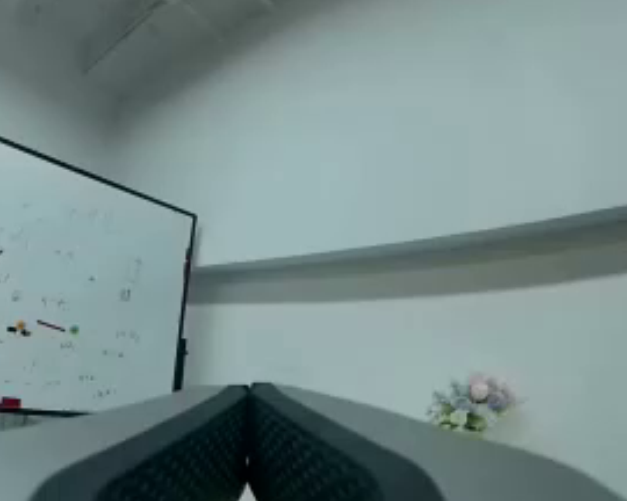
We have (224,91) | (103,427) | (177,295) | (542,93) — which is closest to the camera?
(103,427)

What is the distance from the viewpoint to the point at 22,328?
34.25 inches

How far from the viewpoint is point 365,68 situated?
131.3 centimetres

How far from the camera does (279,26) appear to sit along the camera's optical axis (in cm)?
168.6

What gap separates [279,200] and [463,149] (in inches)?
27.12

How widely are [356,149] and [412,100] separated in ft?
0.869

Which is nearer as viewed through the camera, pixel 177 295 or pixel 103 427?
pixel 103 427

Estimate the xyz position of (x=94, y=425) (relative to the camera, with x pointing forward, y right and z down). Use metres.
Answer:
(0.075, -0.054, 0.047)

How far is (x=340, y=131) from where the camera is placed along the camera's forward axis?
4.268 ft

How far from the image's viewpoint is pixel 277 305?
1.437 m

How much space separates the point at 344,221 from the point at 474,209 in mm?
415

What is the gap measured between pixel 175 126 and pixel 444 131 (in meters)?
1.578

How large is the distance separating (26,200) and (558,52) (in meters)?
1.821

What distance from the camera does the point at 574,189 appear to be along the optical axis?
2.820 feet

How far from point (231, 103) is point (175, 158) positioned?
46.2 centimetres

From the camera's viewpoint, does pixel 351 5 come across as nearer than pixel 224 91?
Yes

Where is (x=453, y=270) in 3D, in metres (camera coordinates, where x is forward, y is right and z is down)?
(1.131, 0.455, 0.068)

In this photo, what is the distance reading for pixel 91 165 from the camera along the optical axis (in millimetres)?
2278

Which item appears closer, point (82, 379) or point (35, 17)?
point (82, 379)

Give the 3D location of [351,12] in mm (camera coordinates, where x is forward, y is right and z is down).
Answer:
(1437, 214, -1104)

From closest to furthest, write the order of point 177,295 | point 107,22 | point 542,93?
1. point 542,93
2. point 177,295
3. point 107,22

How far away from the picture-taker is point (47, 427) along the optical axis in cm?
6.8

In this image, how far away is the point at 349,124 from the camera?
50.62 inches
